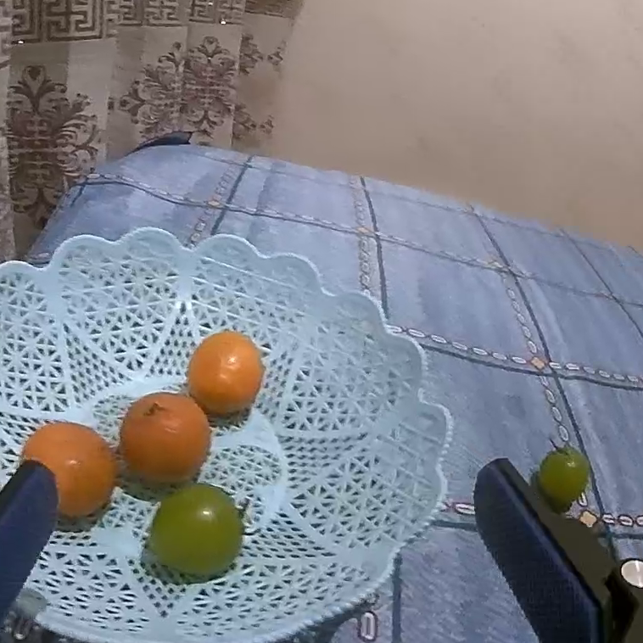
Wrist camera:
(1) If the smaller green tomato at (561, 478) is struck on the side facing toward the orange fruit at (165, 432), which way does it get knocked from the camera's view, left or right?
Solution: right
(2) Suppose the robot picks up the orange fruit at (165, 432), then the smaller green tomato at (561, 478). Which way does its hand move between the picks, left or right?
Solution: right
